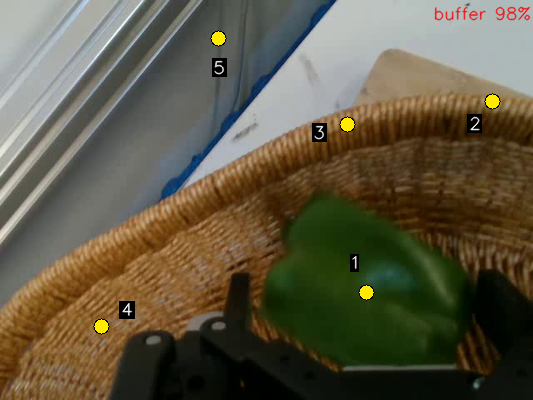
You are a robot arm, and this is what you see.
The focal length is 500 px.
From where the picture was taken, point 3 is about 20.0 centimeters away.
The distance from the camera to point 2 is 18.4 centimeters.
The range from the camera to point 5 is 55.7 centimeters.
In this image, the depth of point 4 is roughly 25.0 centimeters.
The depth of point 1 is 19.3 centimeters.
